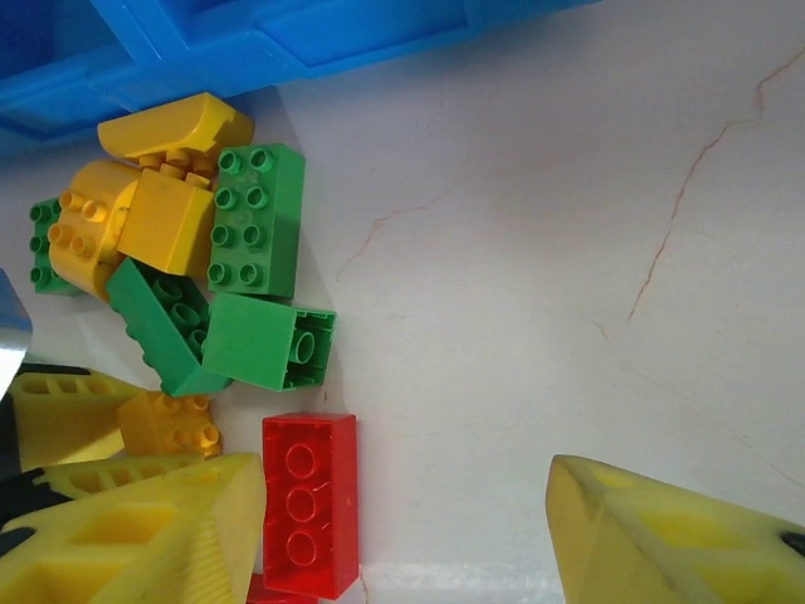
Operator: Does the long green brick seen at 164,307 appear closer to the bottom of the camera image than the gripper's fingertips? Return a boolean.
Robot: false
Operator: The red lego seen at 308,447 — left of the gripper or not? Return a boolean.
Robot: true
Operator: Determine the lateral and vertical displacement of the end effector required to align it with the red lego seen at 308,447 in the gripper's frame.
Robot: 36 millimetres left, 60 millimetres down
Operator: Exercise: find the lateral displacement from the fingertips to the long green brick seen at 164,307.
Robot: 107 millimetres left
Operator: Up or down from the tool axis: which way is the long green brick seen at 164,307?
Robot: down
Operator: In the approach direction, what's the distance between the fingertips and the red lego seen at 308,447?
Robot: 72 millimetres
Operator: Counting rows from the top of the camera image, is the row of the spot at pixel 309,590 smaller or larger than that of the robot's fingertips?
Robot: larger
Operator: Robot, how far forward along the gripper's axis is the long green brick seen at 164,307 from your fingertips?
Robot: 123 millimetres
